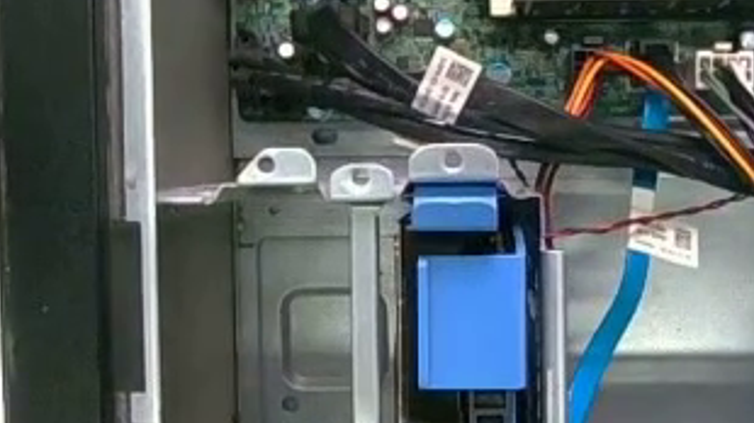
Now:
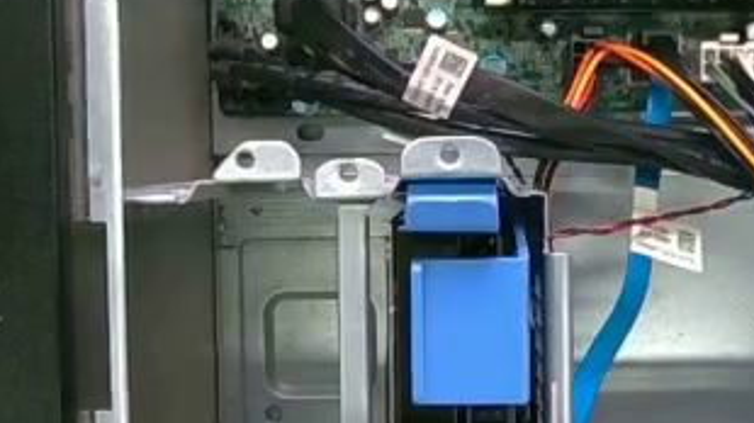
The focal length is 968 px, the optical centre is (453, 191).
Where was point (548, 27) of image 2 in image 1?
[551, 37]
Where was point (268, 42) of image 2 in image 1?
[285, 51]
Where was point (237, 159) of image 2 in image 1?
[258, 164]
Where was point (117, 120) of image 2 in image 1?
[151, 129]
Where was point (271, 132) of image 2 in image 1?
[288, 137]
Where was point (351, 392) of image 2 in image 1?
[362, 384]
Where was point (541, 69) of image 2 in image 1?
[544, 76]
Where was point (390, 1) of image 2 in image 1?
[400, 11]
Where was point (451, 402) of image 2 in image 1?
[454, 387]
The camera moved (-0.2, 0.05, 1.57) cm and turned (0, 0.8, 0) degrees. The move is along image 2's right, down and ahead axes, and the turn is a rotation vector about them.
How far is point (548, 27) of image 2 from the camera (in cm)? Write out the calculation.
Same point in image 1: (551, 37)
Lens distortion: small
Without the rotation = (551, 37) rotated by (0, -0.8, 0) degrees = (537, 37)
Disparity in x = 537 − 548 = -11 px
Pixels from centre = 537 − 453 = 84 px
Depth = (focal length × move right − pixels from centre × move ahead) / disparity = (968 × (-0.2) − 84 × 1.57) / (-11) = (-193.6 − 131.88) / (-11) = -325.48 / (-11) = 29.6 cm
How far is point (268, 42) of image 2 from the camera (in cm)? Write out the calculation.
Same point in image 1: (285, 51)
Lens distortion: small
Without the rotation = (285, 51) rotated by (0, -0.8, 0) degrees = (271, 51)
Disparity in y = 51 − 42 = 9 px, too small to triangulate
Depth by eye ≈ 30.3 cm
